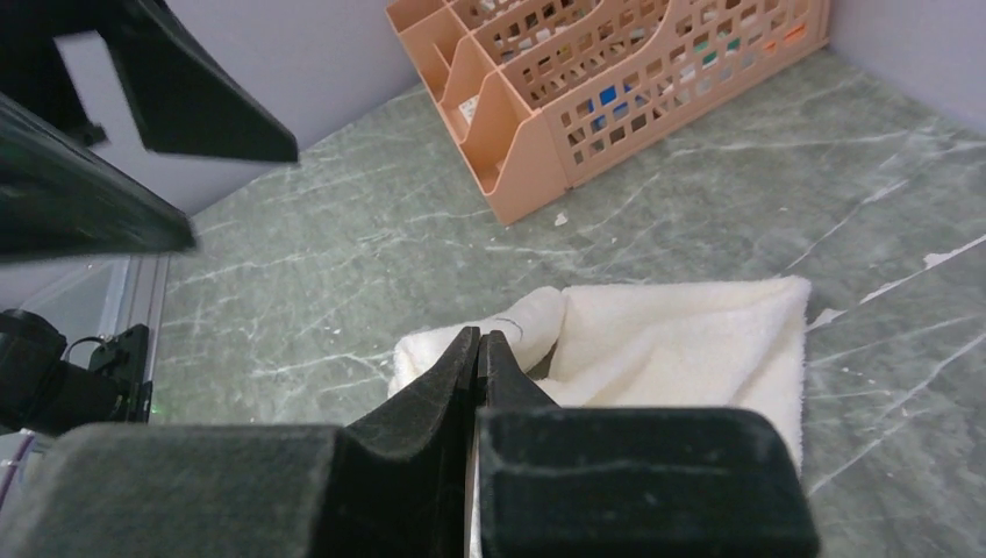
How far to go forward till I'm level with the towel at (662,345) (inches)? 3.6 inches
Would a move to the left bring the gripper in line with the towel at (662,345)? no
